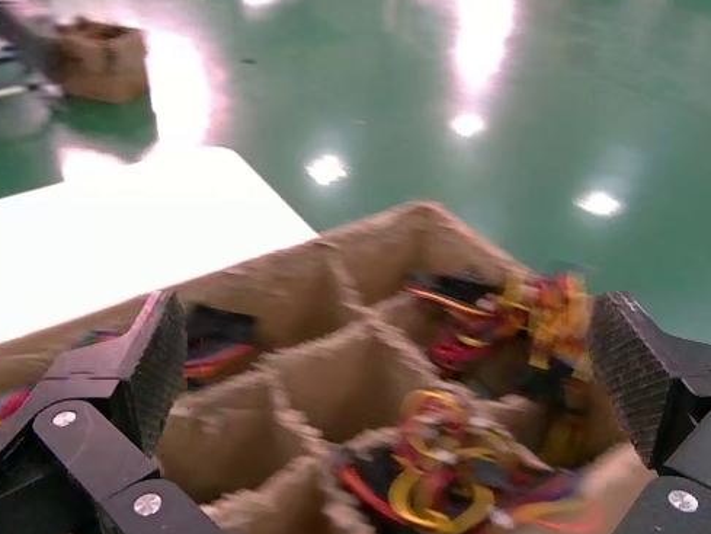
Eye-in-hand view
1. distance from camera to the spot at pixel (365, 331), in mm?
440
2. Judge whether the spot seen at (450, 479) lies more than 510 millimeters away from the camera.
No.
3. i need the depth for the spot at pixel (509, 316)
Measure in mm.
417
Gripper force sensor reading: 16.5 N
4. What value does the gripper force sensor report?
The gripper force sensor reports 16.5 N.
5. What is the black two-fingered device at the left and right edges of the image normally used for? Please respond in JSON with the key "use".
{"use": "grasping and holding objects"}
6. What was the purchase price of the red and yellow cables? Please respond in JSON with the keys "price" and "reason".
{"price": null, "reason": "The price of the cables cannot be determined from a photograph."}
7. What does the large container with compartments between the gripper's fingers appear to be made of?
It appears to be made of brown cardboard.
